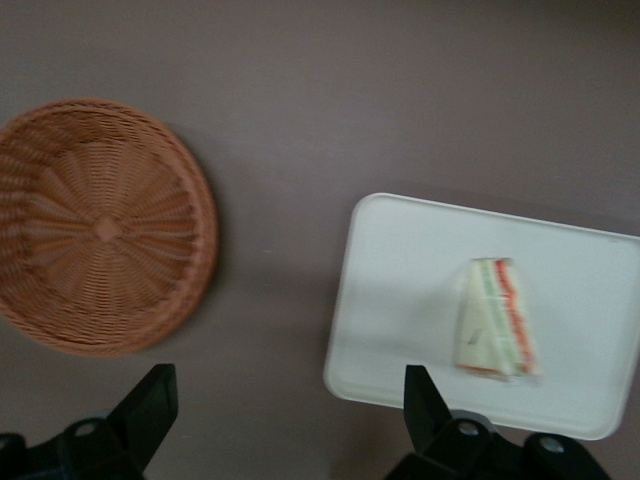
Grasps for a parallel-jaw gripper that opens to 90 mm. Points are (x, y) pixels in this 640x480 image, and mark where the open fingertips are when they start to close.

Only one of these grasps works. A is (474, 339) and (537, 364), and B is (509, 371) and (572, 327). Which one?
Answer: A

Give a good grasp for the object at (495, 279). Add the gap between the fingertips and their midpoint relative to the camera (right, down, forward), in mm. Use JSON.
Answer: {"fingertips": [[477, 378], [542, 338]], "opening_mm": 81, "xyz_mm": [200, 122, 414]}

